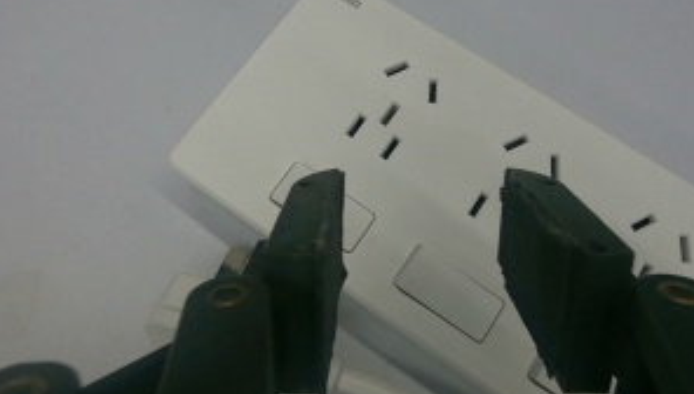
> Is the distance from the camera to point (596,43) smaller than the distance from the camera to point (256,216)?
no
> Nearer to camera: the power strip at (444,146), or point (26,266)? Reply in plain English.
The power strip at (444,146), it seems.
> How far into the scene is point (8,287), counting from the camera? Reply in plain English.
The camera is 0.176 metres from point (8,287).
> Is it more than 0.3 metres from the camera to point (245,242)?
no
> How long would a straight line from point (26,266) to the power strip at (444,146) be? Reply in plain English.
That's roughly 0.144 metres.
